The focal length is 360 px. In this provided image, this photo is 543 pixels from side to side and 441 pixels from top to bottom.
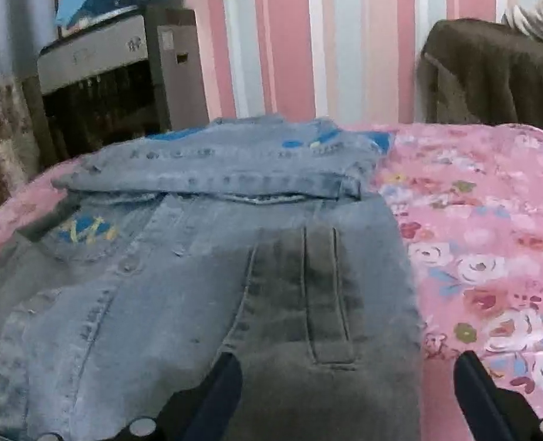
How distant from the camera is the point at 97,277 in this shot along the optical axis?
0.286m

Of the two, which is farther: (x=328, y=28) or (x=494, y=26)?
(x=328, y=28)

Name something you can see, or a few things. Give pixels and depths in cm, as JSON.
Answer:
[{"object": "slit pocket", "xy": [327, 301], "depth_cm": 18.1}]

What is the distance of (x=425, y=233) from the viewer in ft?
0.868

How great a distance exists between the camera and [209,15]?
3.065 feet

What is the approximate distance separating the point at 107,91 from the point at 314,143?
604 millimetres

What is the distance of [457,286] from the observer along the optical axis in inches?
8.05

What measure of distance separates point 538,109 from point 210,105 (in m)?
0.893

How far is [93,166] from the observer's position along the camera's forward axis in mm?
444

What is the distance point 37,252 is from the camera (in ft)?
1.104

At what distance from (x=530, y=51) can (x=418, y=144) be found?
299 millimetres

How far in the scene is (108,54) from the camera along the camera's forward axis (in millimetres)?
712

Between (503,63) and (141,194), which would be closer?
(141,194)

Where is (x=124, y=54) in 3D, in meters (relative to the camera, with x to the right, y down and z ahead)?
(-0.347, -0.374, 0.710)

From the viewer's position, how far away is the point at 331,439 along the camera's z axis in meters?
0.114

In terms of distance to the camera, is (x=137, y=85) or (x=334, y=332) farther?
(x=137, y=85)

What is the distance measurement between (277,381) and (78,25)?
3.669 ft

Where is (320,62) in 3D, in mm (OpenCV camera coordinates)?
(120, -452, 955)
